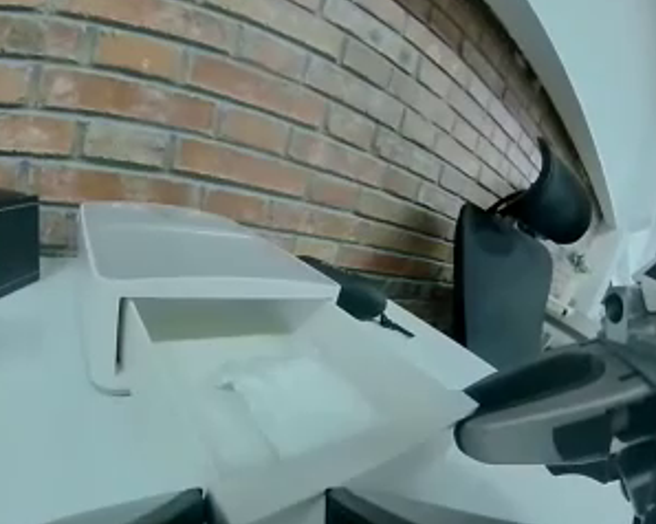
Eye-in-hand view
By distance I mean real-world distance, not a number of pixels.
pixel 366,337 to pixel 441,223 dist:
74.9 cm
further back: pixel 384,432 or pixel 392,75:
pixel 392,75
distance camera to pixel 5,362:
15.7 cm
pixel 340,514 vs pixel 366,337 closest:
pixel 340,514
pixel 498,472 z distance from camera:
24.6 cm
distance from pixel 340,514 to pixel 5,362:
24.5 cm
